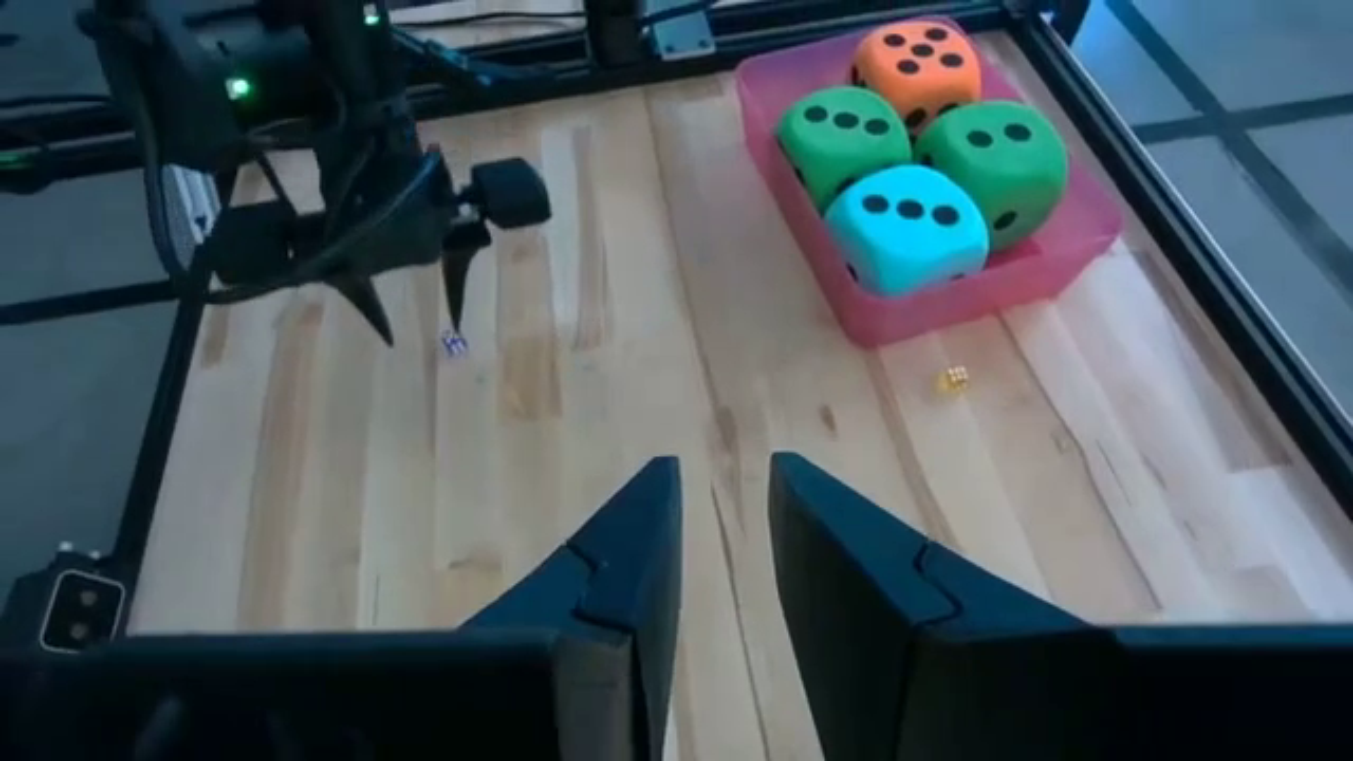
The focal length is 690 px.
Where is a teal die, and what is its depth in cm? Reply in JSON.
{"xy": [903, 218], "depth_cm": 42.8}
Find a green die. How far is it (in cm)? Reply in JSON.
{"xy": [988, 144], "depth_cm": 46.4}
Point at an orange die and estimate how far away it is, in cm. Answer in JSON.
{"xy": [918, 66], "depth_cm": 49.8}
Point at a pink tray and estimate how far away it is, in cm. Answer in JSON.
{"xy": [1036, 267], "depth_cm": 43.8}
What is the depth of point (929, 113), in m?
0.505
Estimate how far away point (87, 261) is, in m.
1.714
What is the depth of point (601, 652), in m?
0.046
